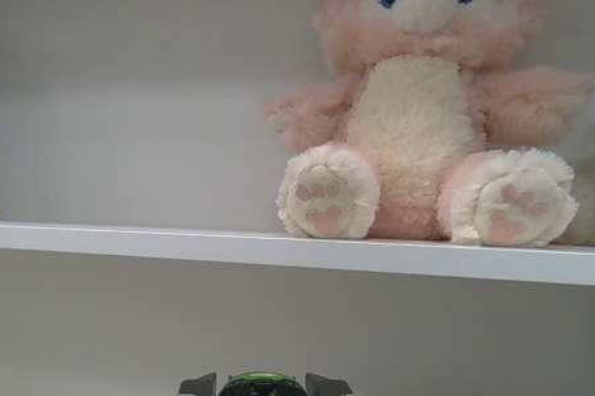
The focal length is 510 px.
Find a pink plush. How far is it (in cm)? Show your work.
Location: (424, 34)
Edge pixels: (275, 101), (586, 101)
Size in the image = 586 − 275 = 311 px
Physical size ≈ 23.7 cm
Distance = focal length × physical size / size in the image = 510 × 23.7 / 311 = 38.9 cm
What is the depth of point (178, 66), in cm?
59.2
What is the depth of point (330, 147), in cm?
33.8
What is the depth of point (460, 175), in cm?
34.5
